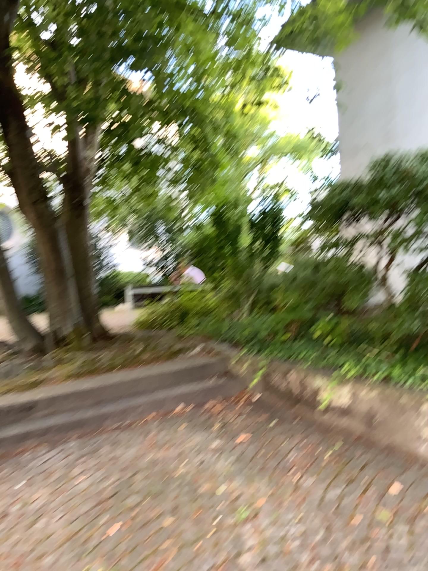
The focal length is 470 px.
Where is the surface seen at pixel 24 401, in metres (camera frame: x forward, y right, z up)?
(3.86, -1.54, -1.00)

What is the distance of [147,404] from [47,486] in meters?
1.30

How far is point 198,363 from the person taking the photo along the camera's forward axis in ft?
15.2

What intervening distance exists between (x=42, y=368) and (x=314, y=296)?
2.77 metres

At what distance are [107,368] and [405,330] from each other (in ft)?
9.05

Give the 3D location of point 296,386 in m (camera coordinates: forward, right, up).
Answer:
(4.16, 0.73, -0.94)

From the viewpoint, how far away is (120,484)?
8.96 ft

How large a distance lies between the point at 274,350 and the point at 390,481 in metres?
1.94

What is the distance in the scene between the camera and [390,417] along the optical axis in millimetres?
3156

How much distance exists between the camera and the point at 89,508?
249 cm

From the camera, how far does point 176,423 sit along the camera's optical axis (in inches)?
141

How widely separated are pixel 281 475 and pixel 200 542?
0.69 metres

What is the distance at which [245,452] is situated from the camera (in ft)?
9.72

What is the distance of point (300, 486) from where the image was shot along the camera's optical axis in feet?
8.18

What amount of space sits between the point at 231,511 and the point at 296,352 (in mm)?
1983

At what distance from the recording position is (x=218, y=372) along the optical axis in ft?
15.2

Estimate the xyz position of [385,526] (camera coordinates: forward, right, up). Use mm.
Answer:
(2078, 758, -1084)

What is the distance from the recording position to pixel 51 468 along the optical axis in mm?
3023
